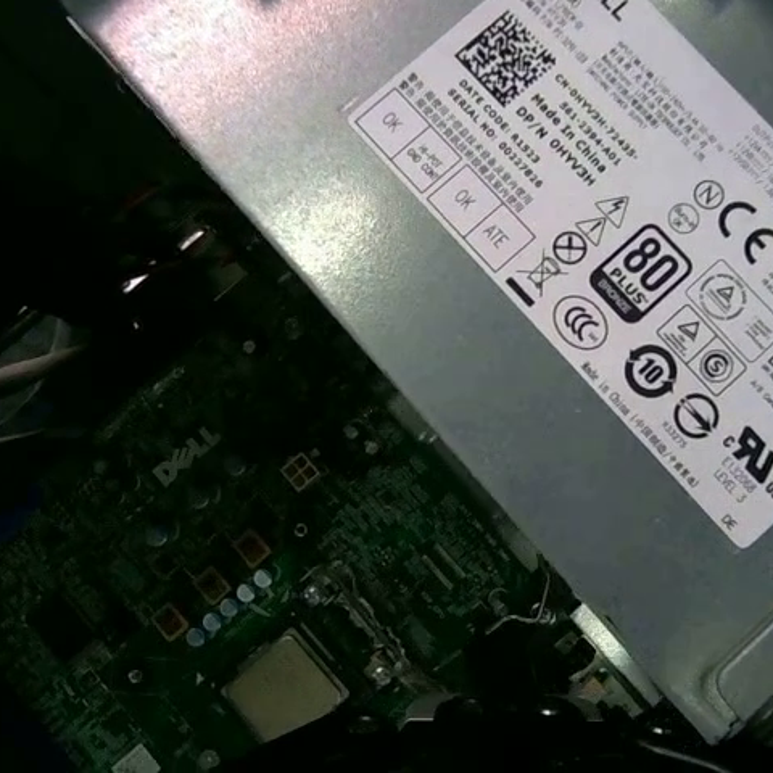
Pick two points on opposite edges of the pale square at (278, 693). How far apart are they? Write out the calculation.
Real span ≈ 3.3 cm
Edges: (244, 719), (323, 659)
Span in the image = sqrt((323 - 244)^2 + (719 - 659)^2) = 99 px
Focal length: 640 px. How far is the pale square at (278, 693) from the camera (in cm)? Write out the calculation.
Depth = focal length * real span / span in the image = 640 * 3.3 / 99 = 21.3 cm
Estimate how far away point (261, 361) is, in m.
0.23
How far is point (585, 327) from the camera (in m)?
0.08
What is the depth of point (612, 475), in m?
0.08
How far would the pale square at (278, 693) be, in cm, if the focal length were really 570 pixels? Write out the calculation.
Depth = focal length * real span / span in the image = 570 * 3.3 / 99 = 19.0 cm
